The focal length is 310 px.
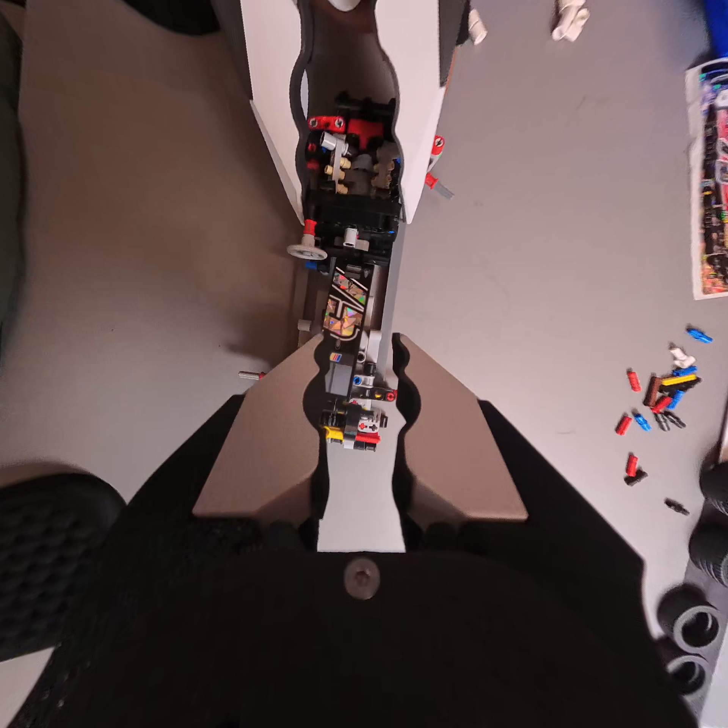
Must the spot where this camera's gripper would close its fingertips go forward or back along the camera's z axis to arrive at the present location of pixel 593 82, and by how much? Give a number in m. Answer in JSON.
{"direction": "forward", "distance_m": 0.065}

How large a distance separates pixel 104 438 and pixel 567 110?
16.64 inches

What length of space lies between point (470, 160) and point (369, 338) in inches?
5.98

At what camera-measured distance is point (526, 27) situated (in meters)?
0.214

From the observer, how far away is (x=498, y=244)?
0.227 metres

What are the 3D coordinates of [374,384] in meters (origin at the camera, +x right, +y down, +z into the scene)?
(0.007, 0.014, 0.215)

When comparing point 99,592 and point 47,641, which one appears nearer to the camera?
point 99,592

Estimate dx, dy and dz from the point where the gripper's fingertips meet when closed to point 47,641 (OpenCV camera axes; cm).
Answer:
(-23.8, 22.3, 7.7)

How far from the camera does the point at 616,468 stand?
9.60 inches

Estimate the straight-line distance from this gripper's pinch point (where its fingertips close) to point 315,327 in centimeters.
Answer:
8.1

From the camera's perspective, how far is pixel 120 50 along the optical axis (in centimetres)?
21.2

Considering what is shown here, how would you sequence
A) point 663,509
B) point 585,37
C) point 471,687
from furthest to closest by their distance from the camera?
point 663,509
point 585,37
point 471,687

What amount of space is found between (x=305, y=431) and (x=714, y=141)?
1.149 ft

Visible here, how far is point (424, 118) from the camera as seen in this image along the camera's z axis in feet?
0.478

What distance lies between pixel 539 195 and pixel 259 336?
232mm

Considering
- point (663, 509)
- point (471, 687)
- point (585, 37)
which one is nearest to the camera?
point (471, 687)

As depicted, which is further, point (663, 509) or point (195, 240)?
point (663, 509)

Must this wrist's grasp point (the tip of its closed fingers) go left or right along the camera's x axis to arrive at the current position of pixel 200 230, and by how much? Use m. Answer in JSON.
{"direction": "left", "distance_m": 0.120}

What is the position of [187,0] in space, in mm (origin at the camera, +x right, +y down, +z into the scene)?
(-113, -233, 196)

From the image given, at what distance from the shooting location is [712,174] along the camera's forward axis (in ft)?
0.734

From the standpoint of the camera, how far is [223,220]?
223 mm

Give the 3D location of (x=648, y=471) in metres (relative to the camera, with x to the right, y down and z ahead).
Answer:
(0.227, 0.086, 0.244)

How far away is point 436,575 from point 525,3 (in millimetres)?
344

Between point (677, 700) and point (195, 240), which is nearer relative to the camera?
point (677, 700)

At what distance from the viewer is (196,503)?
6.4 cm

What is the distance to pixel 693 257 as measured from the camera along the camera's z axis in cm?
22.9

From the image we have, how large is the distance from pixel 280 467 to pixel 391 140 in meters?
0.210
